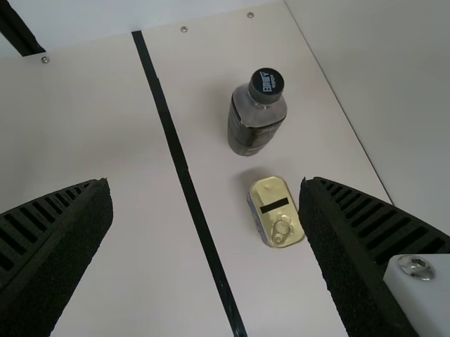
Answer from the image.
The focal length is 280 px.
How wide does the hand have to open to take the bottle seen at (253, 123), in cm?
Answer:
Around 7.5 cm across.
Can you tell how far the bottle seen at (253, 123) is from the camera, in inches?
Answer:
The depth is 13.7 in.
